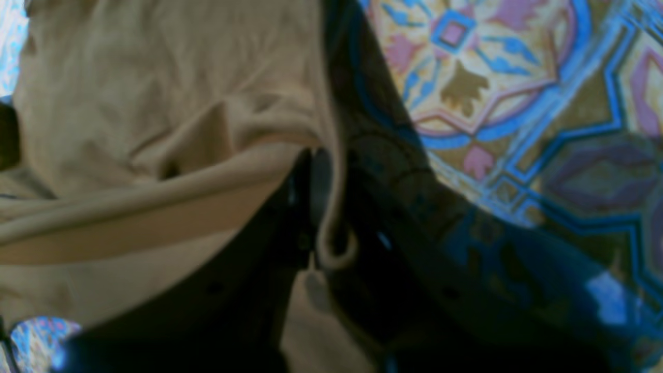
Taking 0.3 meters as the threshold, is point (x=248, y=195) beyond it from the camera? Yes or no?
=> No.
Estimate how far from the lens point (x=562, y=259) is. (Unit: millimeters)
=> 100 millimeters.
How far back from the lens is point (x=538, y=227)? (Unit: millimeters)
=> 103 millimeters.
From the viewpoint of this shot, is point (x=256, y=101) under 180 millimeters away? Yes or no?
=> Yes.
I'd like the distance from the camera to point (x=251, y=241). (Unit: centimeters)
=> 7.1 centimeters.
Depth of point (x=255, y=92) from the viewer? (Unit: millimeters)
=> 133 millimeters.
